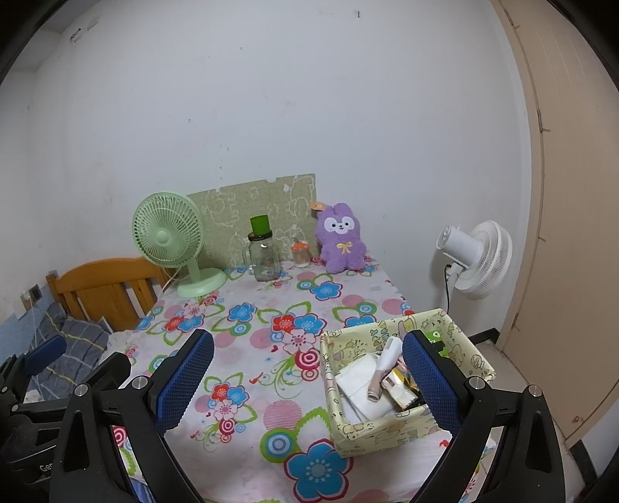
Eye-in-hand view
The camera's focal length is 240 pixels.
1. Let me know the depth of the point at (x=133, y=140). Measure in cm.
61
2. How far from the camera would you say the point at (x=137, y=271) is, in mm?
776
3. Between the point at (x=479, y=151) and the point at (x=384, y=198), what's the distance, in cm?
50
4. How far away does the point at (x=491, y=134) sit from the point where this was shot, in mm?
670
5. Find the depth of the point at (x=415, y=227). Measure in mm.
824
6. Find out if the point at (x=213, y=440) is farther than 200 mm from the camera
yep
